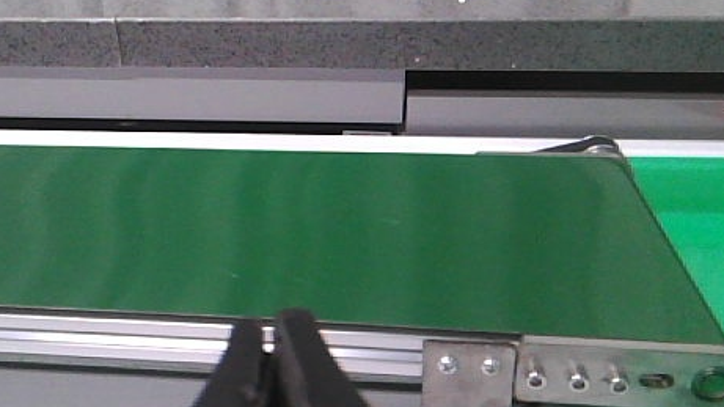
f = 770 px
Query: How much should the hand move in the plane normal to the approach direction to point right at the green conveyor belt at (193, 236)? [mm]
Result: Left: 36 millimeters / down: 87 millimeters.
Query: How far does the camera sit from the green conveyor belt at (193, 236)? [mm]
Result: 361 millimeters.
